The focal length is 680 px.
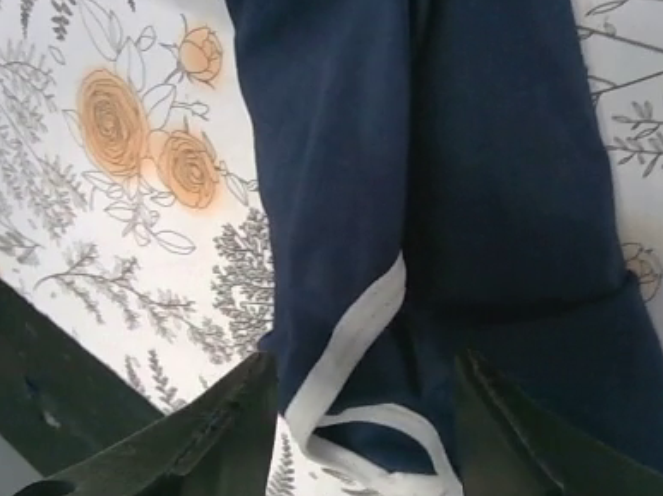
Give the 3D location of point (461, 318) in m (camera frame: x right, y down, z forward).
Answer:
(0.032, 0.018, 0.165)

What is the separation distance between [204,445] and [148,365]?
0.20 metres

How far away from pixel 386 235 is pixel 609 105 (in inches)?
2.26

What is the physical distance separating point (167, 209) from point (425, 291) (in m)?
0.12

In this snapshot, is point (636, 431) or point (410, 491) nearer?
point (636, 431)

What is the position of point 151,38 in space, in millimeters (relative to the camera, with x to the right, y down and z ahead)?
(-59, -68, 227)

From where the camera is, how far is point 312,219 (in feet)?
0.56

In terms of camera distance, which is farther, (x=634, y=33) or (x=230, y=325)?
(x=230, y=325)

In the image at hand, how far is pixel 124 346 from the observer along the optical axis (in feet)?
0.96

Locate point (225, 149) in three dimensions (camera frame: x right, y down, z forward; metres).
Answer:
(-0.034, -0.031, 0.221)

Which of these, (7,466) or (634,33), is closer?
(634,33)

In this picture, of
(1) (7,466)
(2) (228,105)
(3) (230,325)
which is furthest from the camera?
(1) (7,466)

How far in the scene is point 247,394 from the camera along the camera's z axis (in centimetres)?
11.5

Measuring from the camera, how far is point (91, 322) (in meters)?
0.30

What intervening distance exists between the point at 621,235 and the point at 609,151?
2.0cm

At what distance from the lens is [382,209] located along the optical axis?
0.16m

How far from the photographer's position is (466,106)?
0.496 ft

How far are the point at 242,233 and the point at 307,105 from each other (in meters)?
0.07

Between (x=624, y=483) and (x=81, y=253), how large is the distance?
0.850 ft

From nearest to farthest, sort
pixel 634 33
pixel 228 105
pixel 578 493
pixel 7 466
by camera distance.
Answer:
pixel 578 493 → pixel 634 33 → pixel 228 105 → pixel 7 466

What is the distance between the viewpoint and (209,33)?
8.28 inches

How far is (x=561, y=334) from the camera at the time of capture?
0.490ft

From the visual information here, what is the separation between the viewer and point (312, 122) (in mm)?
169
